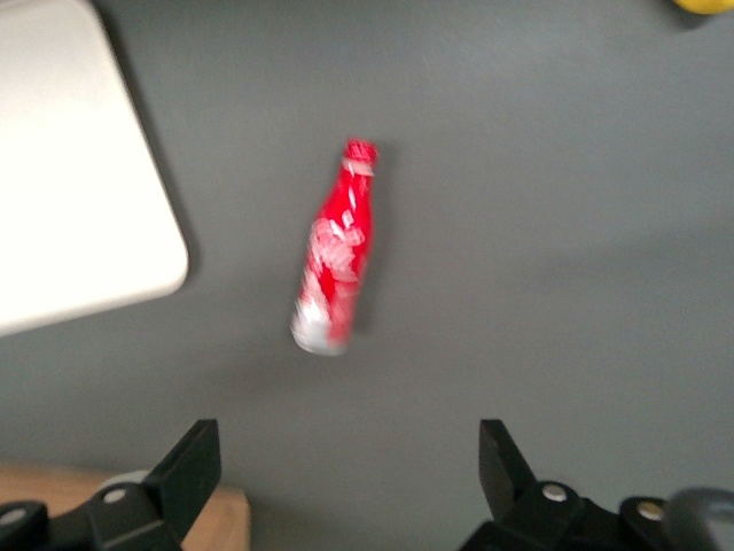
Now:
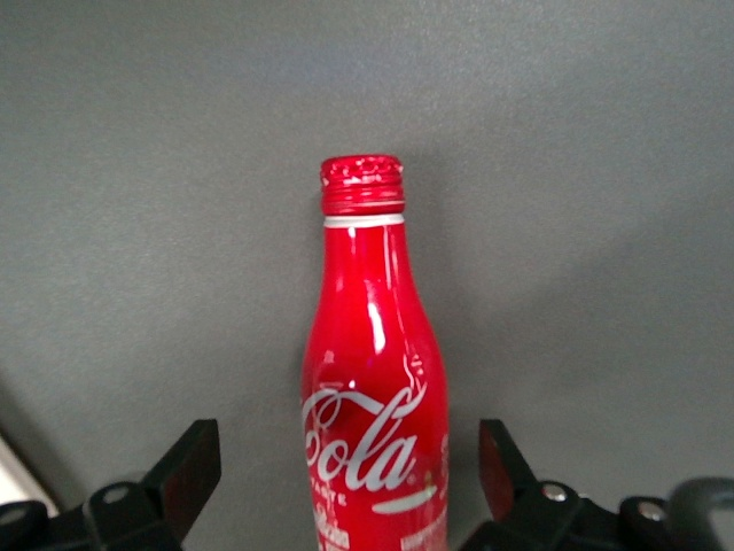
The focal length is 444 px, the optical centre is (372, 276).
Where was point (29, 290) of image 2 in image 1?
[205, 162]
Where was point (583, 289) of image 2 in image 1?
[440, 231]
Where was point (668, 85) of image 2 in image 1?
[498, 156]
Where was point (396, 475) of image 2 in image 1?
[344, 266]
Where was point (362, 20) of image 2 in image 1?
[381, 91]
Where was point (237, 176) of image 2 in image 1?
[310, 140]
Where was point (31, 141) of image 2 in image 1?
[225, 98]
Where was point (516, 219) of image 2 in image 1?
[421, 193]
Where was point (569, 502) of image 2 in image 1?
on the gripper
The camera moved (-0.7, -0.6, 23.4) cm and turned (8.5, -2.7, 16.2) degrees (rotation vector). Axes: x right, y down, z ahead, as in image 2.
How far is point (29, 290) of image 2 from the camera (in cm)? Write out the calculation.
In image 1: (205, 162)
Lens distortion: small
With the camera's turn undone = (205, 162) rotated by (-8.5, 2.7, -16.2) degrees = (216, 277)
Shift in x = 216 - 29 = 187 px
Pixels from centre = 216 - 372 = -156 px
Depth = (focal length · move right - pixels from centre · move ahead) / shift = (444 · (-0.7) - (-156) · 23.4) / 187 = (-310.8 - (-3650.4)) / 187 = 3339.6 / 187 = 17.9 cm
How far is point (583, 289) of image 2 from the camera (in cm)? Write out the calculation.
In image 1: (440, 231)
Lens distortion: small
With the camera's turn undone = (440, 231) rotated by (-8.5, 2.7, -16.2) degrees = (455, 276)
Shift in x = 455 - 583 = -128 px
Pixels from centre = 455 - 372 = 83 px
Depth = (focal length · move right - pixels from centre · move ahead) / shift = (444 · (-0.7) - 83 · 23.4) / (-128) = (-310.8 - 1942.2) / (-128) = -2253 / (-128) = 17.6 cm
